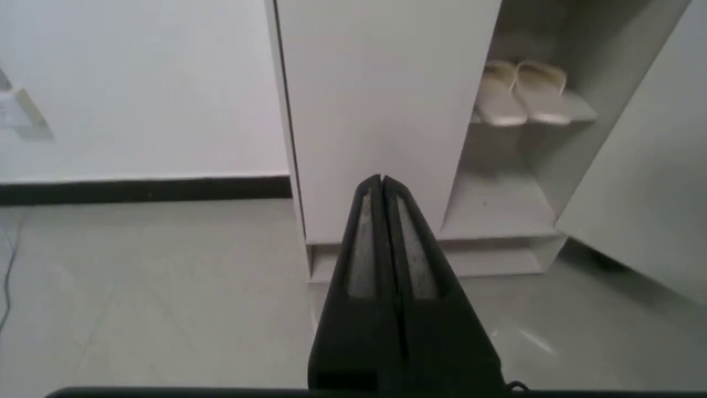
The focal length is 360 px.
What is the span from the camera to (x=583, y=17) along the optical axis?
66.8 cm

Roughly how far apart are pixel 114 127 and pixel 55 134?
0.461 feet

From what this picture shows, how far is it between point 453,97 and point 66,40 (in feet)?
2.464

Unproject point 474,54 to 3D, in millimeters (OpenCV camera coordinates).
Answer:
(159, -193, 473)

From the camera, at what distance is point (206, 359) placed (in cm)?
71.0

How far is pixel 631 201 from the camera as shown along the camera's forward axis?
0.619 metres

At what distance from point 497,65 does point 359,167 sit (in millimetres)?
330

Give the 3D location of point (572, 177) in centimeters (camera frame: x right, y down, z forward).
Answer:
(43.1, -4.9, 70.7)

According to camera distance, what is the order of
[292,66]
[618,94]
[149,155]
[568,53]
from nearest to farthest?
[292,66]
[618,94]
[568,53]
[149,155]

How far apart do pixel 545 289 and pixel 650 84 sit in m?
0.490

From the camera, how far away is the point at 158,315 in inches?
30.30

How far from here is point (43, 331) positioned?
748mm

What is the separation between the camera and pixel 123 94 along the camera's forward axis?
791 mm

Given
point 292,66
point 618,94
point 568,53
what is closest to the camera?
point 292,66

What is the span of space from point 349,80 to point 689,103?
0.477m

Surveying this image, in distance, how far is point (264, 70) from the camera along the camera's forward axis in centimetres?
77.1

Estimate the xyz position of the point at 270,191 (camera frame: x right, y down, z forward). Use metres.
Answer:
(-0.222, -0.029, 0.983)

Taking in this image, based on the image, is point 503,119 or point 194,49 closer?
point 503,119

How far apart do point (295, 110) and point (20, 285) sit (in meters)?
0.814

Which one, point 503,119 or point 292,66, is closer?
point 292,66

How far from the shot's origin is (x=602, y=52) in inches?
24.42

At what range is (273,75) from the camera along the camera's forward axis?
779 millimetres

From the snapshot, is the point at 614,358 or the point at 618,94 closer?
the point at 618,94
